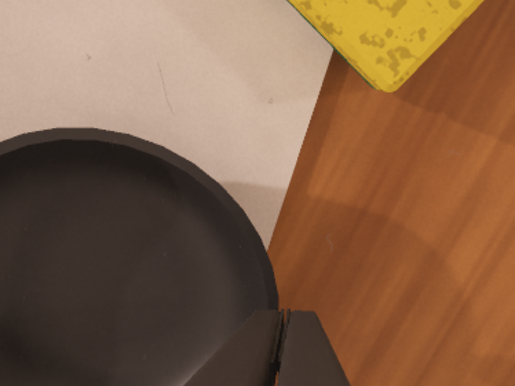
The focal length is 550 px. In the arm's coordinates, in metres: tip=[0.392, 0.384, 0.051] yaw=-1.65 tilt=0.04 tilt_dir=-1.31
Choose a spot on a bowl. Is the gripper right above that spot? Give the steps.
Bowl: at (75, 287)
Spot straight below the gripper: (288, 282)
Offset right in the image: about -0.064 m
Offset up in the image: about 0.000 m
Image right, in the arm's axes = (cos(yaw), sin(yaw)) = (cos(-1.65), sin(-1.65)) = (-0.079, -0.997)
Image up, in the arm's axes = (-sin(yaw), cos(yaw)) = (0.997, -0.079)
Move = offset right * image right + offset up * image up = -0.064 * (-0.079, -0.997) + 0.000 * (0.997, -0.079) = (0.005, 0.064) m
Target = tip + move = (0.392, 0.384) + (0.005, 0.064) = (0.397, 0.448) m
Distance to move = sqrt(0.005^2 + 0.064^2) = 0.064 m
Lined up (within 0.02 m)? 0.064 >= 0.02, so no
